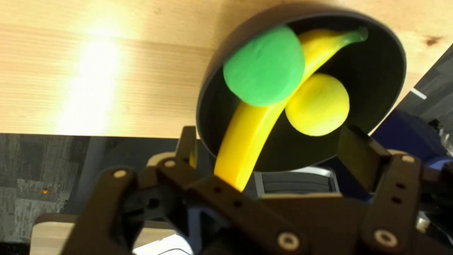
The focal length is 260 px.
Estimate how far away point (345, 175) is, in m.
1.565
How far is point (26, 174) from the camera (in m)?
1.325
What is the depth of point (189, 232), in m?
0.102
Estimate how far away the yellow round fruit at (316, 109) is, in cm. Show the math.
Physical size: about 5.5 cm
Endpoints: (299, 132), (340, 81)
Size in the image = sqrt((340 - 299)^2 + (132 - 81)^2) = 65 px
Depth = focal length * physical size / size in the image = 260 * 5.5 / 65 = 22.0 cm
